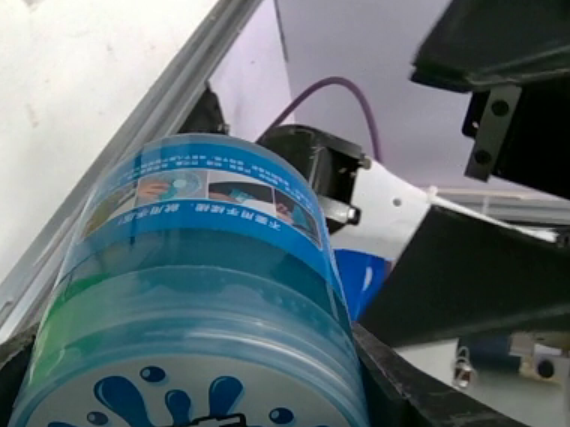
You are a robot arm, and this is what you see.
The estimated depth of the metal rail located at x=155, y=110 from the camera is 0.473 m.
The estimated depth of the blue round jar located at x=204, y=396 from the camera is 0.084 m.
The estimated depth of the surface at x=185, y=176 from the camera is 0.121 m.
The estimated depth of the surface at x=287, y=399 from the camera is 0.087 m.
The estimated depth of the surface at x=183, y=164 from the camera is 0.125 m.
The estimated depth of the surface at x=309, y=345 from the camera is 0.090 m.
